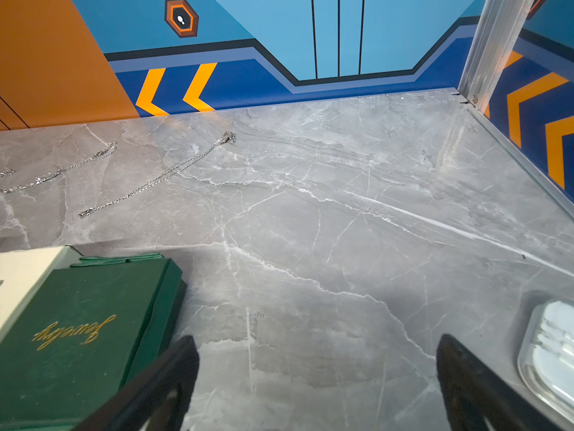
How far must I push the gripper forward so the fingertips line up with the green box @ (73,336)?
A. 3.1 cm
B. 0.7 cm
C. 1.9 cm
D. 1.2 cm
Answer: A
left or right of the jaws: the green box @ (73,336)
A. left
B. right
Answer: A
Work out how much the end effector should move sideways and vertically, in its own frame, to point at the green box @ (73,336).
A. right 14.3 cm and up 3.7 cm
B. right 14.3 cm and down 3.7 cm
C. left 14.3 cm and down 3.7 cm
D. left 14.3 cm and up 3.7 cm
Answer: C
